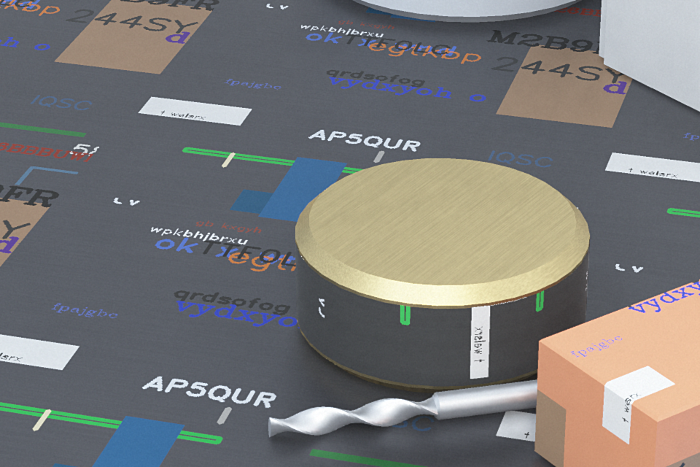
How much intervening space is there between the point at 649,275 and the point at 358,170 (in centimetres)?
11.3

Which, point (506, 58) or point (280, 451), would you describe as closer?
point (280, 451)

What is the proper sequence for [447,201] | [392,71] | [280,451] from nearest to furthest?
[280,451], [447,201], [392,71]

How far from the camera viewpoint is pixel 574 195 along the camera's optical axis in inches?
30.65

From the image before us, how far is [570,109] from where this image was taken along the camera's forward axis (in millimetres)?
835

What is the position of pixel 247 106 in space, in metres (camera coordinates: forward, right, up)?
(0.838, -0.036, 0.044)

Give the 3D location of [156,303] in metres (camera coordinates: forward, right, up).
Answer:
(0.719, -0.058, -0.021)

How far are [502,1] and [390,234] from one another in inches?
9.13

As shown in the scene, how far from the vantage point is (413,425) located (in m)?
0.660

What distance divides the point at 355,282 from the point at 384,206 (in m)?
0.041

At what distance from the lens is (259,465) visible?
643 mm

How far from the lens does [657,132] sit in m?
0.818

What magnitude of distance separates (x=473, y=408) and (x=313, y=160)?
0.543 feet

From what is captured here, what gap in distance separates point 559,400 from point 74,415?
0.136 meters

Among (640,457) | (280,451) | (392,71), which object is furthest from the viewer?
(392,71)

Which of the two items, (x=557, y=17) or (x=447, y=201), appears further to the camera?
(x=557, y=17)

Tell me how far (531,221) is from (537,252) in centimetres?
1.8

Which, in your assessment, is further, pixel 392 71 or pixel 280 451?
pixel 392 71

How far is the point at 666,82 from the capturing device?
0.841 m

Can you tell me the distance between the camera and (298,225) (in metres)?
0.694

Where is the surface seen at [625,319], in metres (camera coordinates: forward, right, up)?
(0.637, 0.073, -0.023)

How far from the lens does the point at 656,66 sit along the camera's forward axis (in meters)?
0.842

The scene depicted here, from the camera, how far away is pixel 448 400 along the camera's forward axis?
65.8 cm
